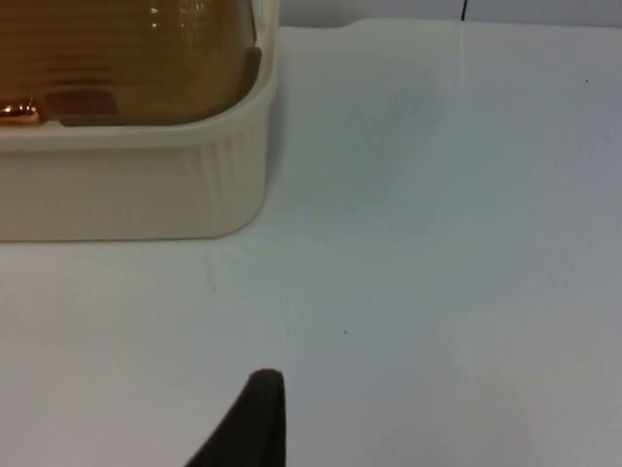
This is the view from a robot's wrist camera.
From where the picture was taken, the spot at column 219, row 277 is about 48.1 centimeters away.
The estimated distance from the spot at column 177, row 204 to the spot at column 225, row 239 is 6.0 centimeters.
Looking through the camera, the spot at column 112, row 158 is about 41.4 centimeters away.
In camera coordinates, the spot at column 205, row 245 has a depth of 50.3 centimeters.
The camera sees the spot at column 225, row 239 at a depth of 50.7 centimeters.
